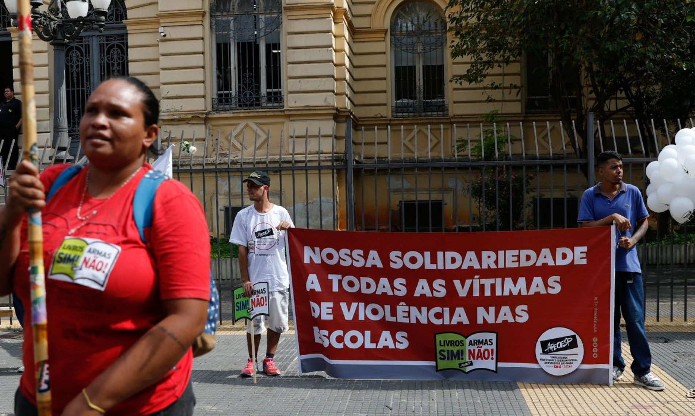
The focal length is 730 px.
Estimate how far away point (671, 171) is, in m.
7.41
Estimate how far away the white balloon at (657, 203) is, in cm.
778.9
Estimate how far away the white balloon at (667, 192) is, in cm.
754.3
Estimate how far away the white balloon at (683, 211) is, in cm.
739.8
